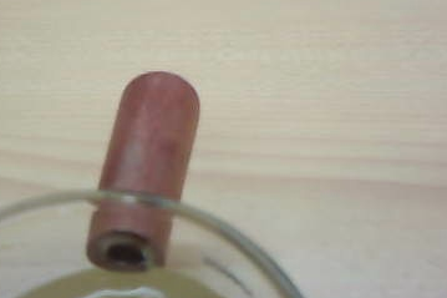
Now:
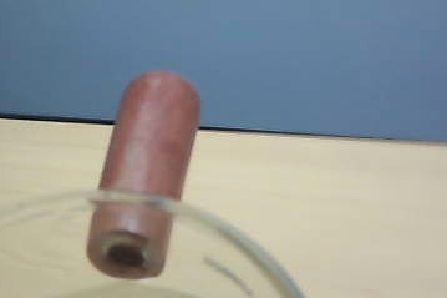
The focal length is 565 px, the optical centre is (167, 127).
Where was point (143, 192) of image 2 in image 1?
moved
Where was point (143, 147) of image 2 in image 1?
moved
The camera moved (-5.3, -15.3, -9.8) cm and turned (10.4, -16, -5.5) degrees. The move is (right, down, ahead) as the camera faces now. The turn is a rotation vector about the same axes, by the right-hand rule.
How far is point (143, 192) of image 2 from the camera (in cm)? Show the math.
Same point in image 1: it moved, so can't triangulate
Estimated depth ≈ 10.0 cm
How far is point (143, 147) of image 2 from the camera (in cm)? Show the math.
Same point in image 1: it moved, so can't triangulate
Estimated depth ≈ 10.8 cm
